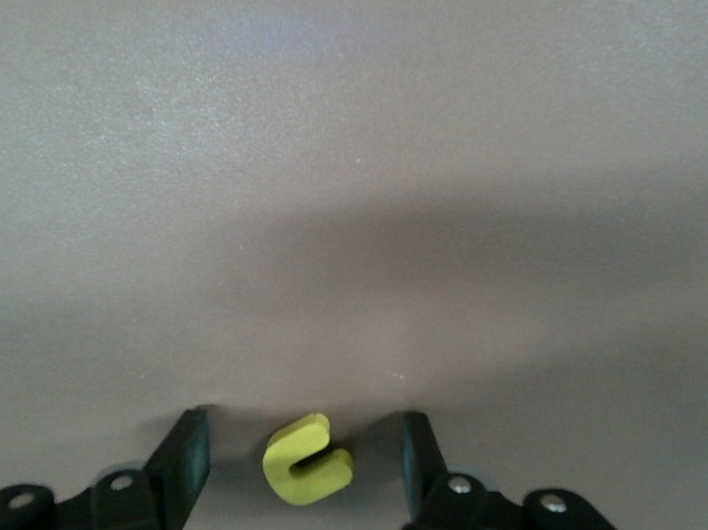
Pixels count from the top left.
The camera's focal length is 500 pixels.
So how far away from us is point [189, 472] in this picture, in m?
=> Approx. 0.136 m.
Not the pixel distance, the real one: how far is point [170, 61] from point [402, 459], in m?
=> Approx. 0.138 m.
How far apart are point [189, 472] and point [351, 423] in real space, point to point, in m?
=> Approx. 0.049 m.
